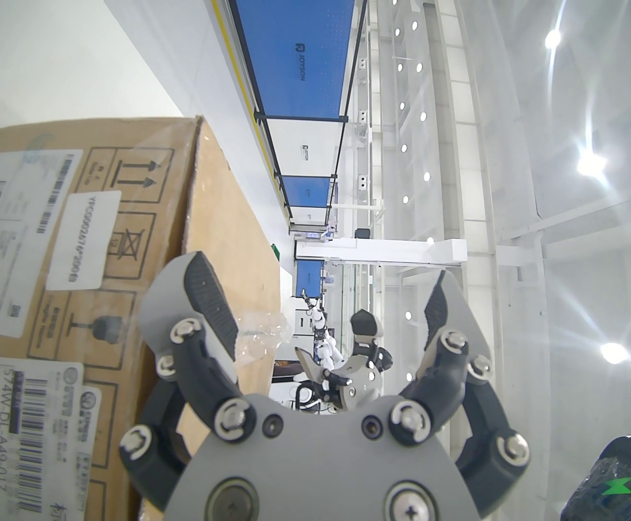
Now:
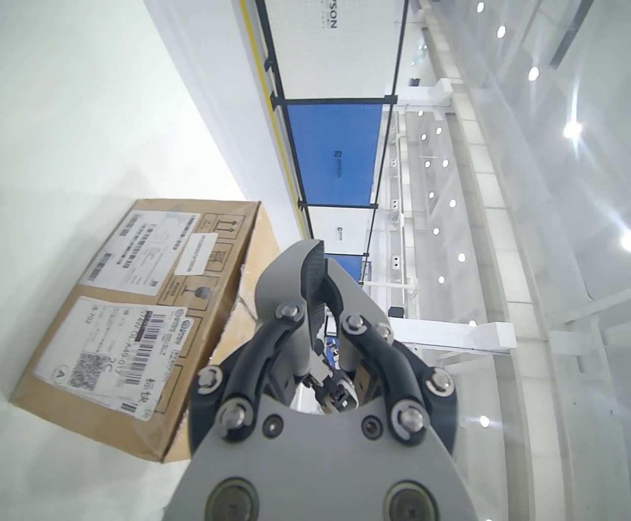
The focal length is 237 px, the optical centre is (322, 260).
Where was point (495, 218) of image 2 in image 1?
[464, 134]
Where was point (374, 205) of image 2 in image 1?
[344, 118]
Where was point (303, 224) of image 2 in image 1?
[264, 142]
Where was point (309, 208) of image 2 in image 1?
[269, 121]
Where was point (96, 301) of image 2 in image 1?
out of view
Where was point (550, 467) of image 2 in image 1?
hidden
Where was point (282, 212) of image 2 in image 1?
[236, 130]
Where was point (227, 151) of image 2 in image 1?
[150, 39]
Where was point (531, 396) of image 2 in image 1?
[475, 301]
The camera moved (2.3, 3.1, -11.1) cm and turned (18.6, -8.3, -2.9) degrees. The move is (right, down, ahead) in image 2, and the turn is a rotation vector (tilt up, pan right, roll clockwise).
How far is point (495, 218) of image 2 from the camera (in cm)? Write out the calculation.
In image 1: (464, 134)
Lens distortion: small
Without the rotation = (464, 134) rotated by (-18.6, 8.3, 2.9) degrees = (501, 221)
Shift in x = 501 − 495 = 6 px, too small to triangulate
Estimated depth ≈ 484.3 cm
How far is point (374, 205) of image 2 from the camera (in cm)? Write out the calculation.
In image 1: (344, 118)
Lens distortion: small
Without the rotation = (344, 118) rotated by (-18.6, 8.3, 2.9) degrees = (379, 208)
Shift in x = 379 − 374 = 5 px, too small to triangulate
Estimated depth ≈ 319.5 cm
